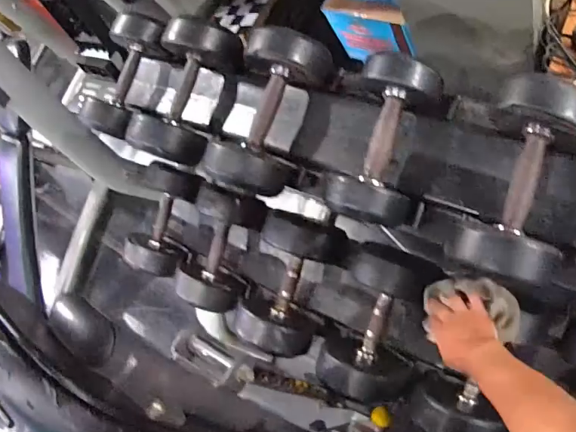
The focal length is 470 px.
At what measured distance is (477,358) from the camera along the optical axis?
0.553 metres

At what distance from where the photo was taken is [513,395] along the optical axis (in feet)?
1.467

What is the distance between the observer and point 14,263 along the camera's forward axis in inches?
75.54

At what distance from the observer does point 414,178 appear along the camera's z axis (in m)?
0.671

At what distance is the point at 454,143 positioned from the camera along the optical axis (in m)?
0.632

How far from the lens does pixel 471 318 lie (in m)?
0.622

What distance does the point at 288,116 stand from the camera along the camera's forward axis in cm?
78.9
